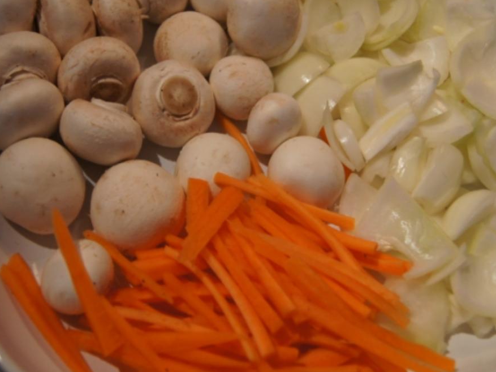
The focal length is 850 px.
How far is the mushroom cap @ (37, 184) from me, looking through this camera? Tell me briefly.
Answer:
The mushroom cap @ (37, 184) sits about 13.5 inches away.
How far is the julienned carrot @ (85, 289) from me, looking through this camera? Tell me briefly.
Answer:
The julienned carrot @ (85, 289) sits about 12.6 inches away.
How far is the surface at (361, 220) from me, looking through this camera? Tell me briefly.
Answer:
The surface at (361, 220) sits about 14.1 inches away.
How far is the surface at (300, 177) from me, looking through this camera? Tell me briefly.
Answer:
The surface at (300, 177) sits about 14.1 inches away.
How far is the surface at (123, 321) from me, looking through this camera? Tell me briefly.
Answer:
The surface at (123, 321) sits about 12.5 inches away.
